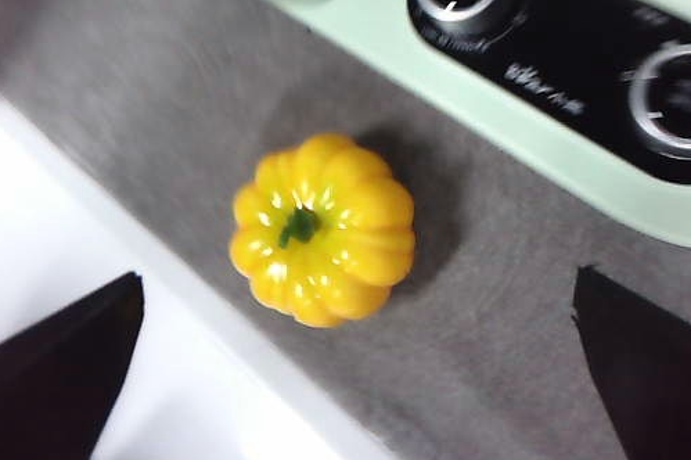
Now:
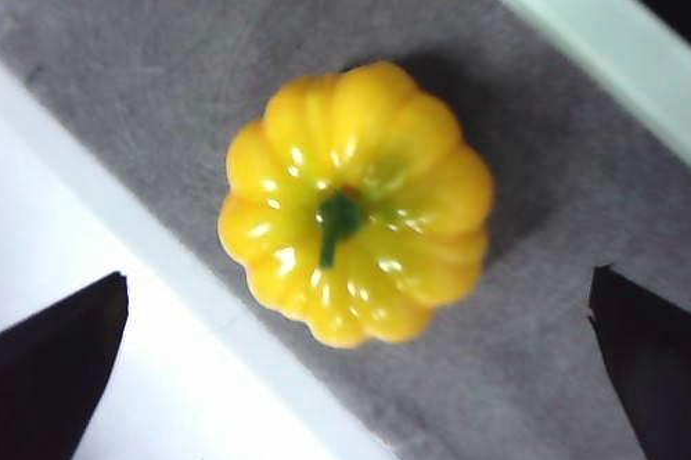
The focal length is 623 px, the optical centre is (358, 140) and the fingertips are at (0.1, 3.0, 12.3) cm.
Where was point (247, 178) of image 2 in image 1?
[247, 215]
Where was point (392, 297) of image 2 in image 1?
[343, 281]
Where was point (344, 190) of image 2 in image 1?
[302, 208]
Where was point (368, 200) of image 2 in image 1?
[318, 212]
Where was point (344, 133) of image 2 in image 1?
[300, 174]
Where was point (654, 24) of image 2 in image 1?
[466, 72]
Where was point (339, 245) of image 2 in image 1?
[304, 247]
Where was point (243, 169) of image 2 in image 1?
[244, 210]
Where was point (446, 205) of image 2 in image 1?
[371, 210]
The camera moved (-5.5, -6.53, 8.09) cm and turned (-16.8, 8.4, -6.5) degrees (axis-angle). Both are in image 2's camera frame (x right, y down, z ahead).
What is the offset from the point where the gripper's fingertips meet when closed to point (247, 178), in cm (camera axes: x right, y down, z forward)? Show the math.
In image 1: (247, 215)
Lens distortion: small
With the camera's turn undone = (247, 215) rotated by (16.8, -8.4, 6.5) degrees = (150, 11)
Disparity in y = 11 − 178 = -167 px
Pixels from centre = 11 − 140 = -129 px
Depth = (focal length × move down − pixels from centre × move ahead) / disparity = (623 × (-6.53) − (-129) × 8.09) / (-167) = (-4068.19 − (-1043.61)) / (-167) = -3024.58 / (-167) = 18.1 cm
Right of the camera = (x − centre x) × depth / focal length = (247 − 358) × 18.1 / 623 = -3.2 cm
Down from the camera = (y − centre y) × depth / focal length = (178 − 140) × 18.1 / 623 = 1.1 cm
Offset = (right, down, depth) − fingertips = (-3.2, 1.1, 18.1) − (0.1, 3.0, 12.3) = (-3.3, -1.9, 5.8) cm
Would closing now pinch that exact spot? no
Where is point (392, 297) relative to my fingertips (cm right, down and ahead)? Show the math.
In image 1: (343, 281)
Lens distortion: small
With the camera's turn undone = (343, 281) rotated by (16.8, -8.4, 6.5) degrees = (246, 89)
Disparity in y = 89 − 297 = -208 px
Pixels from centre = 89 − 140 = -51 px
Depth = (focal length × move down − pixels from centre × move ahead) / disparity = (623 × (-6.53) − (-51) × 8.09) / (-208) = (-4068.19 − (-412.59)) / (-208) = -3655.6 / (-208) = 17.6 cm
Right of the camera = (x − centre x) × depth / focal length = (392 − 358) × 17.6 / 623 = 1.0 cm
Down from the camera = (y − centre y) × depth / focal length = (297 − 140) × 17.6 / 623 = 4.4 cm
Offset = (right, down, depth) − fingertips = (1.0, 4.4, 17.6) − (0.1, 3.0, 12.3) = (0.9, 1.4, 5.3) cm
Would closing now pinch that exact spot? no
